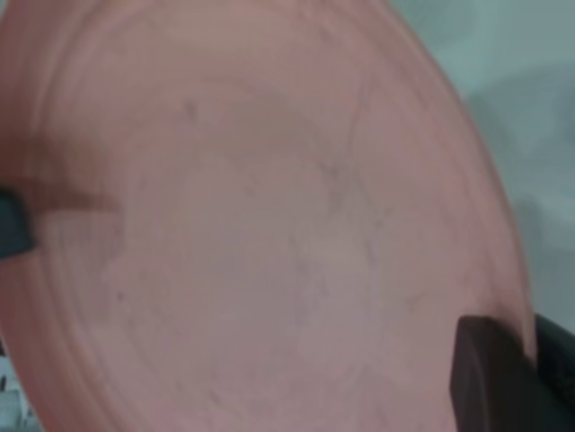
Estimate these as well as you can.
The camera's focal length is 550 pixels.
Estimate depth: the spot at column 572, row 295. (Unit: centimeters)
About 21.3 cm
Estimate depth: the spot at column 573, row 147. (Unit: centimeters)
About 21.9 cm
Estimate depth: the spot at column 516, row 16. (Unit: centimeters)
About 24.9 cm
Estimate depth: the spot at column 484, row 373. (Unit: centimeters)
About 9.9 cm
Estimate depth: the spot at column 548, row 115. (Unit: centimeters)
About 23.0 cm
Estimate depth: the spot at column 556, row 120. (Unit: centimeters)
About 22.7 cm
